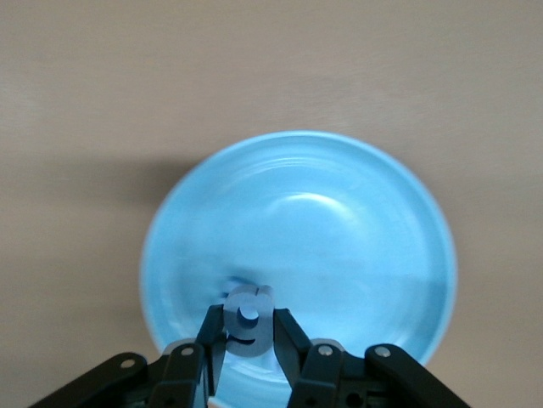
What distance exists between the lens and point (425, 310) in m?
0.210

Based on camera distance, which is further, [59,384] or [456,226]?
[59,384]

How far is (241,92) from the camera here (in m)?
0.207

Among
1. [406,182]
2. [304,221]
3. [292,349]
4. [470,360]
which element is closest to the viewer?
[292,349]

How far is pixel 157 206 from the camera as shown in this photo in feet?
0.724

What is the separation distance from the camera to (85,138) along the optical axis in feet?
0.700

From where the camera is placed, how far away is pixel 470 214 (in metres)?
0.219

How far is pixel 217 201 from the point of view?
21.1 cm

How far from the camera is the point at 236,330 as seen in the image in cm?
14.8

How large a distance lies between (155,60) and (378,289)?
207 millimetres

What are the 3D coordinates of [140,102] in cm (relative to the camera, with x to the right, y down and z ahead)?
(-8.5, -6.6, 20.9)

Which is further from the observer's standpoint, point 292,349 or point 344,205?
point 344,205

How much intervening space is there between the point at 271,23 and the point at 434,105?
0.115 m

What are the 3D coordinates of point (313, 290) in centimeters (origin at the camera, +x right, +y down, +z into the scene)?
(2.7, 5.8, 22.4)

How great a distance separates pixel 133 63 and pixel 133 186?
7.8 cm

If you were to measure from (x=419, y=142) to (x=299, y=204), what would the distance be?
0.087 metres

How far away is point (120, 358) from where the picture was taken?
0.109 meters

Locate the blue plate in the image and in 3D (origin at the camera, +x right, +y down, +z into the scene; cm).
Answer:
(356, 230), at (5.4, 1.7, 21.5)
